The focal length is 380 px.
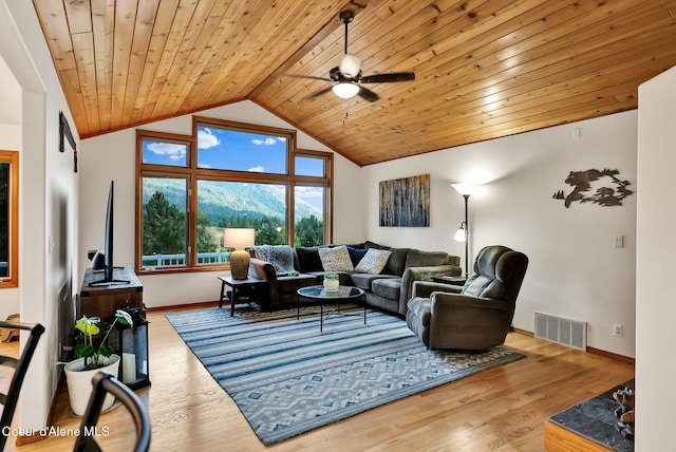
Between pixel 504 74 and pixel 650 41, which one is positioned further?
pixel 504 74

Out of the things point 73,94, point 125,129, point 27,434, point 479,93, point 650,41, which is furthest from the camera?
point 125,129

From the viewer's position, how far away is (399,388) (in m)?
2.91

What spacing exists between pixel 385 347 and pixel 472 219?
7.63 ft

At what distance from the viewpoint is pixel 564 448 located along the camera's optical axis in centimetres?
208

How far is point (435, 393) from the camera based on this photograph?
2.86 meters

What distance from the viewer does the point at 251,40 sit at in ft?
11.9

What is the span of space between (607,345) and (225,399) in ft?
11.8

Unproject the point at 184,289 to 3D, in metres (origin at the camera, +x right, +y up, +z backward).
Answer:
(-2.26, -0.94, -5.62)

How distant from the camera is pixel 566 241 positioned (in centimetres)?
412

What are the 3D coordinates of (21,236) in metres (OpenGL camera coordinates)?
(-1.77, -0.06, -2.14)

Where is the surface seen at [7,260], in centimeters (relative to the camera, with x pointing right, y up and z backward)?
(-394, -41, -457)

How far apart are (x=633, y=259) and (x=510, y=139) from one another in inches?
74.2

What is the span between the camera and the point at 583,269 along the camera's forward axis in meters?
3.97

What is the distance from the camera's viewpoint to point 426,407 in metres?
2.65

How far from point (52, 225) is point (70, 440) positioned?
1326 mm

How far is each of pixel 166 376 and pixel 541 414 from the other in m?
2.82

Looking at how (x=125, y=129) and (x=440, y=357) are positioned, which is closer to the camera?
(x=440, y=357)

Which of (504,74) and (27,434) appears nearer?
(27,434)

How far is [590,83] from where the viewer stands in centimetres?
344

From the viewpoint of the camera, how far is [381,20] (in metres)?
3.46

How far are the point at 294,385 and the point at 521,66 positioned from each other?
3.39 m

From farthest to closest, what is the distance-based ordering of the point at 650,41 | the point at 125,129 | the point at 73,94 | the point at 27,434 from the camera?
the point at 125,129 → the point at 73,94 → the point at 650,41 → the point at 27,434
